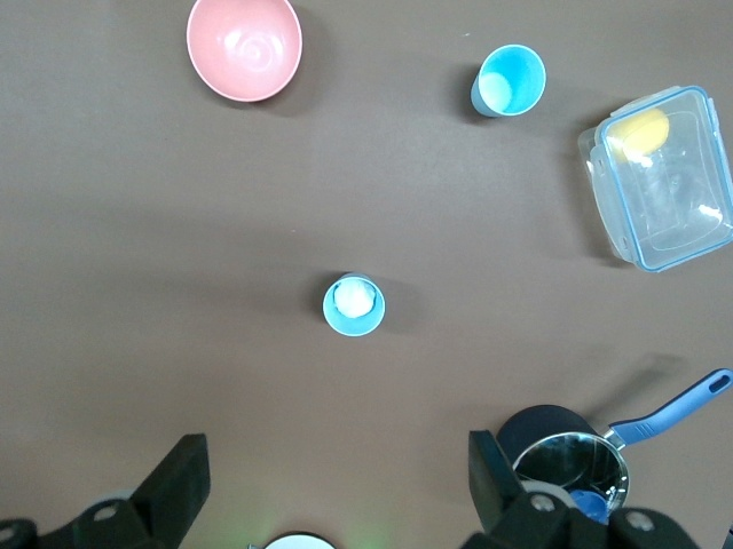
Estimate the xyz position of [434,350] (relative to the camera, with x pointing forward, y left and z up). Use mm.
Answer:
(652, -96, -109)

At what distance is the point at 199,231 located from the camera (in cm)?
61.2

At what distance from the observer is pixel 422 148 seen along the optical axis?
0.59 meters

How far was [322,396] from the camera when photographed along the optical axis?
0.67 metres

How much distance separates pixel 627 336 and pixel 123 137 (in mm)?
763

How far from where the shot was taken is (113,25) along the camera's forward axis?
1.830 feet

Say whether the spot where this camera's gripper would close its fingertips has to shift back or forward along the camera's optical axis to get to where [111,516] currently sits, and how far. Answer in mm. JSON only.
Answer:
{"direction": "back", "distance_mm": 62}

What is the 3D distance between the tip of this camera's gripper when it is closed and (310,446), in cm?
56.3

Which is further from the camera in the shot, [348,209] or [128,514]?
[348,209]

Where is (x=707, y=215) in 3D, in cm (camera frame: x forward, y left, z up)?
(55.2, -42.6, 7.7)

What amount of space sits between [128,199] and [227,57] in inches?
9.14

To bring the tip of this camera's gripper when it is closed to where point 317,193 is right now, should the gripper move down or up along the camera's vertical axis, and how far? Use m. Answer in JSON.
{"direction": "up", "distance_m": 0.172}

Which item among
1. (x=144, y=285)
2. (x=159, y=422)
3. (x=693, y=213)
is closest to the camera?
(x=693, y=213)

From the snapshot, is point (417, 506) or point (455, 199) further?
point (417, 506)

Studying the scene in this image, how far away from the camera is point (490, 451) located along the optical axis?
131mm

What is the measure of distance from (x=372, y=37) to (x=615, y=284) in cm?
47.8

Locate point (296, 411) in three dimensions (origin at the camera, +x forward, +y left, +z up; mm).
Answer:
(670, 110, -204)

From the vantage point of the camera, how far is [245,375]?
65.7 cm

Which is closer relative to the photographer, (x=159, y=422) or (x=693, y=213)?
(x=693, y=213)

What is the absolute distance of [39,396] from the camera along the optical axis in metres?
0.66

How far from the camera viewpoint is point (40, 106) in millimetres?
576

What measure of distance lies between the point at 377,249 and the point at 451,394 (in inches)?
9.71

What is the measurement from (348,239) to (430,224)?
114 mm

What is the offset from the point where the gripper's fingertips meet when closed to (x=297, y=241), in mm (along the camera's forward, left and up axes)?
(453, 89, 108)

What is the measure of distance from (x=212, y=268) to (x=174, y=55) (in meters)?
0.28

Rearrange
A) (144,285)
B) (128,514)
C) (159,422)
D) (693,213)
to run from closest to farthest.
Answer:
(128,514), (693,213), (144,285), (159,422)

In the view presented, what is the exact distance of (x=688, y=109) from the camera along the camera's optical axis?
1.724ft
